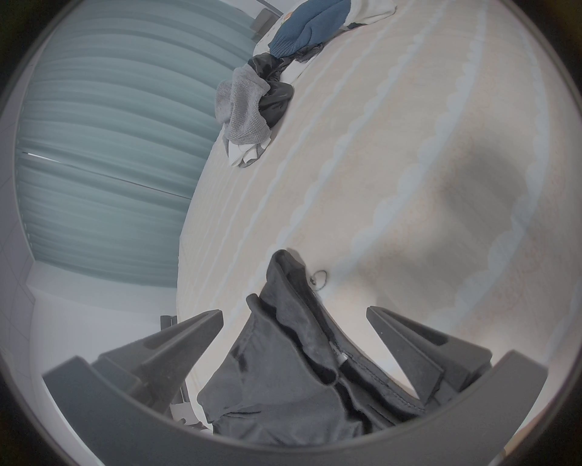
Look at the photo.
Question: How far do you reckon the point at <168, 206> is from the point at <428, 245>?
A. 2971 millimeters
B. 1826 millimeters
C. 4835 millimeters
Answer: B

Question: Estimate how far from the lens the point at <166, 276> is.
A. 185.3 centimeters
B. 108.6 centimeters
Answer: A

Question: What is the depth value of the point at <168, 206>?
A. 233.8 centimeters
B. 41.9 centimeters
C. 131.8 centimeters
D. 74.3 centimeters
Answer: C

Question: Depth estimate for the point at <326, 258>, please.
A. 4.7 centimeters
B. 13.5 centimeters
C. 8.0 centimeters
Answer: B

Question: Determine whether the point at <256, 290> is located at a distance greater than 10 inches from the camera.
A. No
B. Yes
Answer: A

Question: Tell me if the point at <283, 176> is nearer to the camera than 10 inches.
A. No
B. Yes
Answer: B

